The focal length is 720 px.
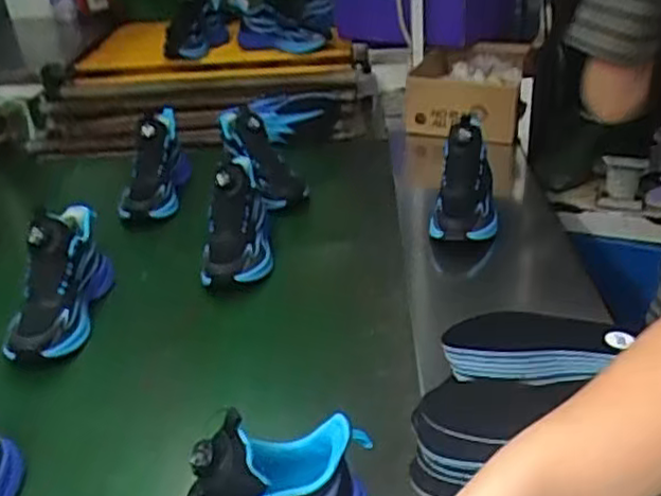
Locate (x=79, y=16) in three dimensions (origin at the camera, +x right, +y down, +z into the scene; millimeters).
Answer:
(-693, -642, 2045)

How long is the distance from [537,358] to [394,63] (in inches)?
49.50

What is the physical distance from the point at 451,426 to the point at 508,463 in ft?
1.033

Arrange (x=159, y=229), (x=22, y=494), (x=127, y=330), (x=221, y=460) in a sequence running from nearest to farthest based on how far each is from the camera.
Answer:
(x=221, y=460) → (x=22, y=494) → (x=127, y=330) → (x=159, y=229)

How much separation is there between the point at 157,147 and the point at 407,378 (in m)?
0.626

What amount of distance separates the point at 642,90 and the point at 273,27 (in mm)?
1090

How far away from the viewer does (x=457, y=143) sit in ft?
3.572

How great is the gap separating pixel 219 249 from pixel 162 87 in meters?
0.942

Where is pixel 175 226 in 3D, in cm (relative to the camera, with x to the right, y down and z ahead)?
(-25.9, -3.6, 122.7)

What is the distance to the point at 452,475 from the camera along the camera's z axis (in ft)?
2.016

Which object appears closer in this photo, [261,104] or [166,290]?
[166,290]

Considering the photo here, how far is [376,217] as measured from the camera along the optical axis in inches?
54.23

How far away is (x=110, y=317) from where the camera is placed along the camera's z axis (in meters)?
0.964

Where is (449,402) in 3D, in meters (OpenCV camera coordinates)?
(0.108, 0.140, 0.652)

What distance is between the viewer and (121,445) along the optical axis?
31.24 inches

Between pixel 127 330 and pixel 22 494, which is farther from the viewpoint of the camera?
pixel 127 330

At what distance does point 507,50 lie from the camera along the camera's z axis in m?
1.785

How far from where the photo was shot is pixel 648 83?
88.7 cm

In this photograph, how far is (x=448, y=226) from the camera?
101.8cm

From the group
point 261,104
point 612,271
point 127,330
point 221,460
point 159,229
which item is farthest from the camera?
point 261,104

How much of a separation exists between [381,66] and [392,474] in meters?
1.276

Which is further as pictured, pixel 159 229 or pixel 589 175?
pixel 589 175

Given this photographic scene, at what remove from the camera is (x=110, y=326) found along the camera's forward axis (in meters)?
0.953
